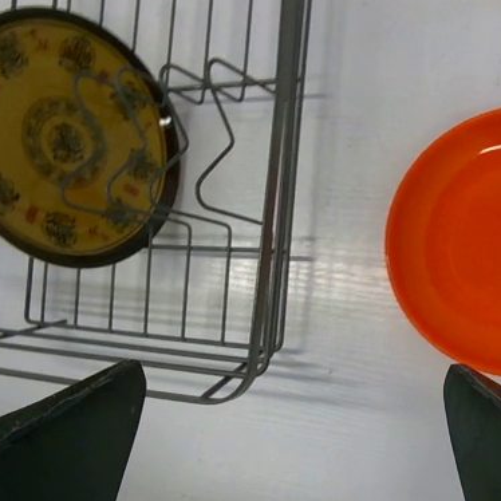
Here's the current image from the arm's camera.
Query: Which way should the brown-yellow patterned plate near (24, 144) slide to reach the nearer side edge of the photo, left or right?
Result: left
Query: Suppose the planner mirrors the frame horizontally. Which side, left or right, holds the brown-yellow patterned plate near (24, 144)?
Result: right
